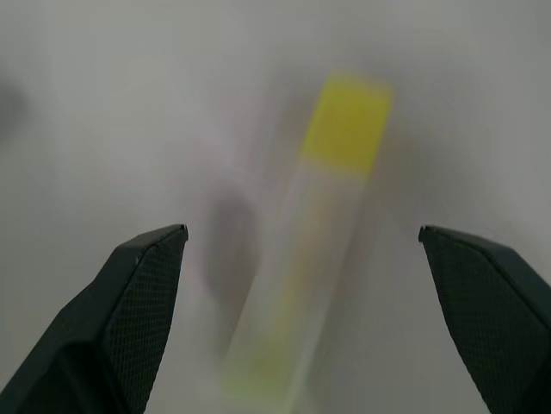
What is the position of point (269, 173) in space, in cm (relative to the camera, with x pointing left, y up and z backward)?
(0.1, 1.2, -12.1)

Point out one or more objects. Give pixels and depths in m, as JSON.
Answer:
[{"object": "highlighter", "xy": [344, 130], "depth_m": 0.107}]

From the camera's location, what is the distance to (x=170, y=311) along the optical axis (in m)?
0.085

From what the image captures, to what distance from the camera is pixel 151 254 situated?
2.92 inches

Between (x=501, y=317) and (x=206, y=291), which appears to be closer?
(x=501, y=317)

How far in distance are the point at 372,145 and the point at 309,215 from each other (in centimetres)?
2.9

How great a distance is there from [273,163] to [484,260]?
0.072 m

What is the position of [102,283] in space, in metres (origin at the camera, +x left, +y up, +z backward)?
(0.032, -0.014, -0.064)

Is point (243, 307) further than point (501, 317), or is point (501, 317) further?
point (243, 307)

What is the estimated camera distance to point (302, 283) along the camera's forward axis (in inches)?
3.81

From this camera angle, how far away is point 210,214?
11.8 centimetres

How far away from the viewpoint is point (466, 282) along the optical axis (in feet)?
0.255

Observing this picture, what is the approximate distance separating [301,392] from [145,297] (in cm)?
5.6

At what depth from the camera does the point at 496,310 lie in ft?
0.223

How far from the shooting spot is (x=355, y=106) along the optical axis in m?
0.108

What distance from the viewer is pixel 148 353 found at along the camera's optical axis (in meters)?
0.071

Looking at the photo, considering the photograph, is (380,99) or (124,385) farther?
(380,99)
